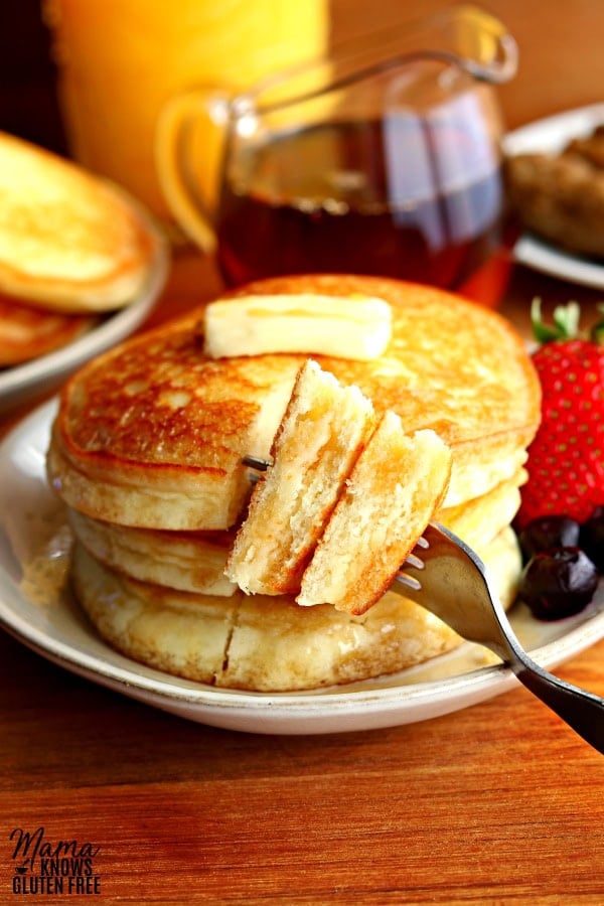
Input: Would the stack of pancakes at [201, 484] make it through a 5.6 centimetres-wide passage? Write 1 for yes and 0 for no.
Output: 0
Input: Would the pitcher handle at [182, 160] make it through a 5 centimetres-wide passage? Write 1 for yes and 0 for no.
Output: 1
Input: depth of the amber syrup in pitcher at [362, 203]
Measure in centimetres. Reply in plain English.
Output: The amber syrup in pitcher at [362, 203] lies at roughly 46 centimetres from the camera.
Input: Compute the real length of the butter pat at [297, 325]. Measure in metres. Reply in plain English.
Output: Based on the photo, the length of the butter pat at [297, 325] is estimated at 0.04 metres.
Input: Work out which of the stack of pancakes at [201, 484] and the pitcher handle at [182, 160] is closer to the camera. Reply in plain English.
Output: Looking at the stack of pancakes at [201, 484] and the pitcher handle at [182, 160], what sits nearer the lens is the stack of pancakes.
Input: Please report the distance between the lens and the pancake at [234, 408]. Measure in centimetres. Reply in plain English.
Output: The pancake at [234, 408] has a depth from the camera of 33 centimetres.
